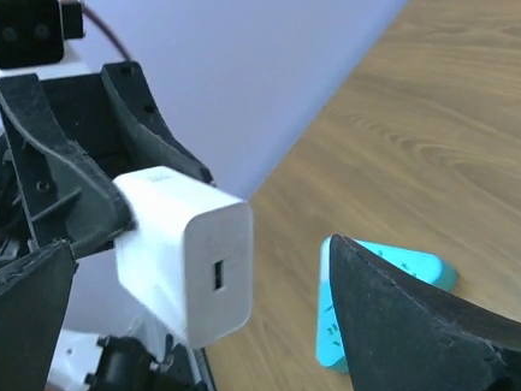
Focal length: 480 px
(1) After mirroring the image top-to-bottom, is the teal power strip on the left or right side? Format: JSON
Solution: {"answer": "right"}
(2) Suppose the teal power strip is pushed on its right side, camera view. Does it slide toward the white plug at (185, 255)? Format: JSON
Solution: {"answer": "yes"}
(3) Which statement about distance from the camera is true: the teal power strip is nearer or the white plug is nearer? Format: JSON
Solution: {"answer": "the white plug is nearer"}
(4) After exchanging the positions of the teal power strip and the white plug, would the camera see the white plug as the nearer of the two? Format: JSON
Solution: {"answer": "no"}
